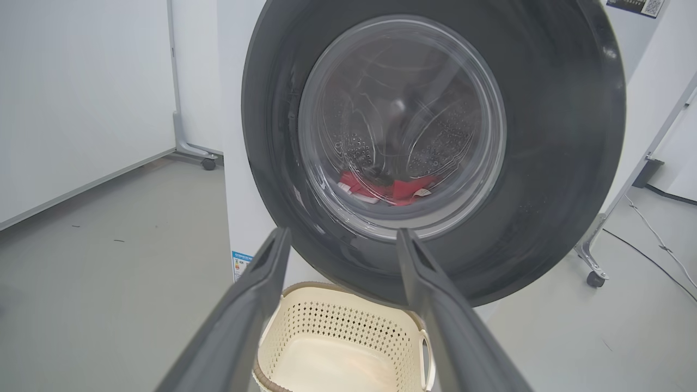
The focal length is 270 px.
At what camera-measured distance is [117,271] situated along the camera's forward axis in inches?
24.19

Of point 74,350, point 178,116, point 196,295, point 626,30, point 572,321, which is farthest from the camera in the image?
point 178,116

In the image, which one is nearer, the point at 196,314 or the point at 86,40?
the point at 196,314

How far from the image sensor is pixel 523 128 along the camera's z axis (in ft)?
1.06

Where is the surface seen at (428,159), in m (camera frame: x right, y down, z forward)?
(0.132, -0.082, 0.439)

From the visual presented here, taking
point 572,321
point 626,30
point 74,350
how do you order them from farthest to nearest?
point 572,321 > point 74,350 > point 626,30

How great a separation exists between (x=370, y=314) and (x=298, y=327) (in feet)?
0.48

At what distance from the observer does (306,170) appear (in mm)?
445

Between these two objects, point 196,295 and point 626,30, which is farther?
point 196,295

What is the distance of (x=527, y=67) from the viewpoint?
292 millimetres

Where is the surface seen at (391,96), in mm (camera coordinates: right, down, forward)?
(65, -173, 406)

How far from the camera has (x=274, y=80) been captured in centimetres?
37.5

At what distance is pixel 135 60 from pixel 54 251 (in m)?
0.64

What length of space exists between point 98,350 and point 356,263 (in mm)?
505

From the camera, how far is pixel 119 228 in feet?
2.42

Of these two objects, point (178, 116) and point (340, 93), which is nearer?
point (340, 93)

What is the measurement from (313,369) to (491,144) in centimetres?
49.8

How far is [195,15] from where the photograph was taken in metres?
0.90

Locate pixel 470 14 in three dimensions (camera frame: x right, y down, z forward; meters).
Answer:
(0.139, -0.224, 0.297)

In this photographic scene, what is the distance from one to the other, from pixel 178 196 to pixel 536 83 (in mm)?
1030

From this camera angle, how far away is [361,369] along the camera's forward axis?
52.1 cm

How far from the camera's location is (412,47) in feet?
1.18

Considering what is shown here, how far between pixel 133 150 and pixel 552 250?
1.24m
